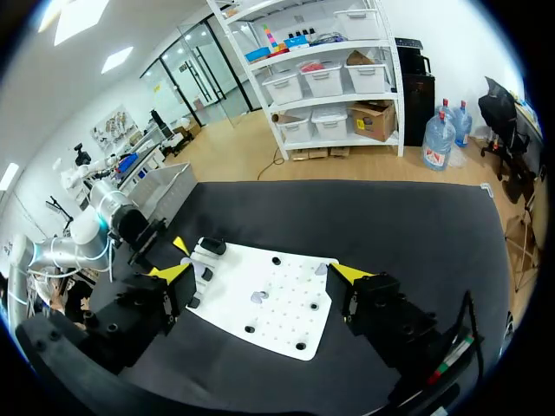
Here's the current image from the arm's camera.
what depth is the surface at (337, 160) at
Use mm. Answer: 1551 mm
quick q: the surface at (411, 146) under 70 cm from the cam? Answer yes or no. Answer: no
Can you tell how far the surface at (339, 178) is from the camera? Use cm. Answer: 141.5 cm
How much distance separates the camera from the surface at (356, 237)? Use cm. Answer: 26.9 cm
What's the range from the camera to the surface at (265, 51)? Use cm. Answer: 109.4 cm
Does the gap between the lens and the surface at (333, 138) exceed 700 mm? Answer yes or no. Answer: yes
